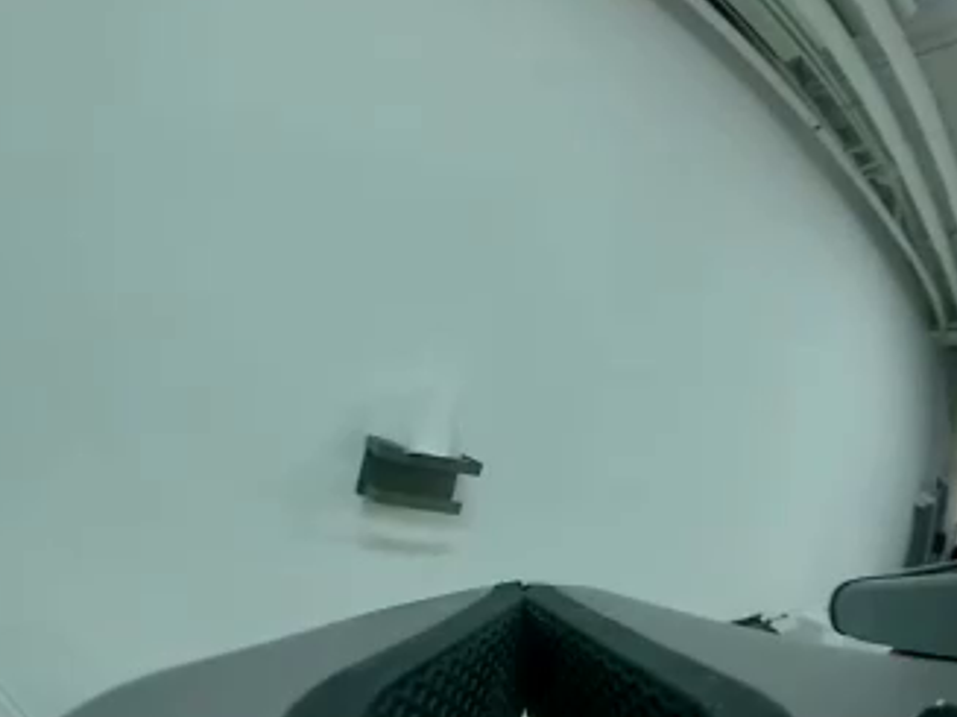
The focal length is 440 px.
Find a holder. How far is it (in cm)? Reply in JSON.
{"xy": [419, 478], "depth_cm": 71.3}
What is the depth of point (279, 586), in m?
0.62
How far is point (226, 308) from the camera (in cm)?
57.7
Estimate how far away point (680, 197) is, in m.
1.08
